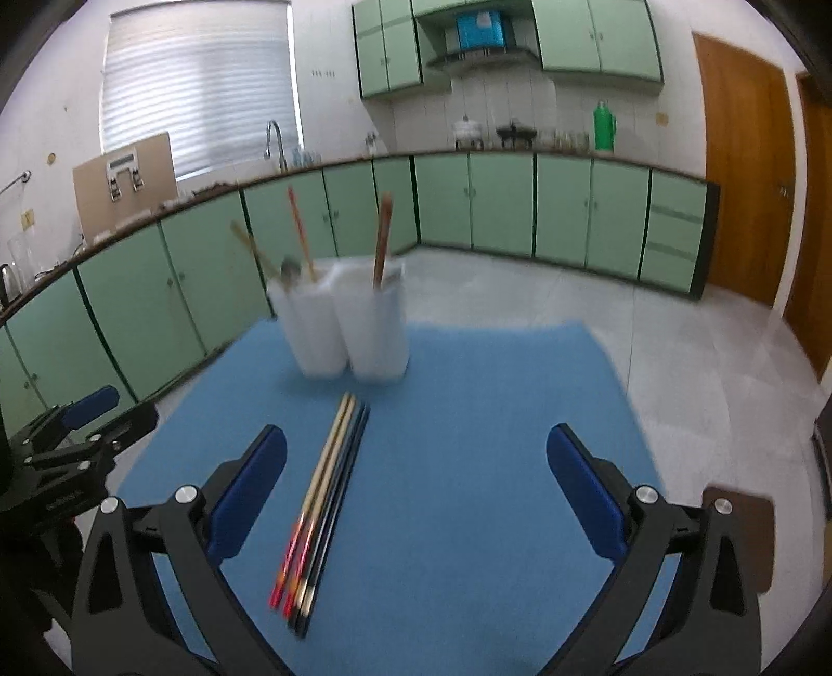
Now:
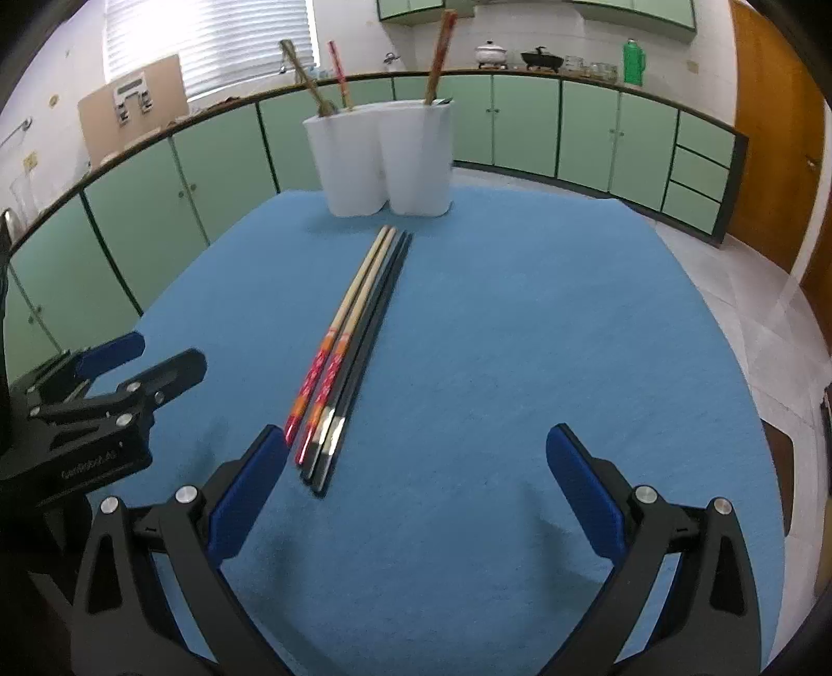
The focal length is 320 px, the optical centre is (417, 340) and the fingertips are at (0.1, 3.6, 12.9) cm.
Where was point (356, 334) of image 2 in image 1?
[321, 519]
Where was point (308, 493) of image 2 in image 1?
[292, 635]
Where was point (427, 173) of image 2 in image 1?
[382, 343]
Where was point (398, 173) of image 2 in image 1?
[356, 345]
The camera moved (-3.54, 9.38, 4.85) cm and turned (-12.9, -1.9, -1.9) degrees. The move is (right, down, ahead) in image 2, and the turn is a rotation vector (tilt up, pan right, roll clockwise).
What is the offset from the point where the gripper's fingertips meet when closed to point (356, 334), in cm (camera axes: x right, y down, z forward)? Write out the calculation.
Match in image 1: (321, 519)
Lens distortion: too large to triangulate
Depth ~ 19.9 cm
Right of the camera = (x - centre x) * depth / focal length = (356 - 417) * 19.9 / 320 = -3.8 cm
Down from the camera = (y - centre y) * depth / focal length = (334 - 340) * 19.9 / 320 = -0.4 cm
Offset = (right, down, depth) - fingertips = (-3.8, -0.4, 19.9) - (0.1, 3.6, 12.9) = (-3.9, -4.0, 7.0) cm
Between the fingers? no
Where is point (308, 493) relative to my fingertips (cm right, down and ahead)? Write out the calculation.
Match in image 1: (292, 635)
Lens distortion: too large to triangulate
Depth ~ 13.3 cm
Right of the camera ~ -5.2 cm
Down from the camera ~ 7.2 cm
Offset = (right, down, depth) - fingertips = (-5.2, 7.2, 13.3) - (0.1, 3.6, 12.9) = (-5.3, 3.6, 0.4) cm
Between the fingers? no
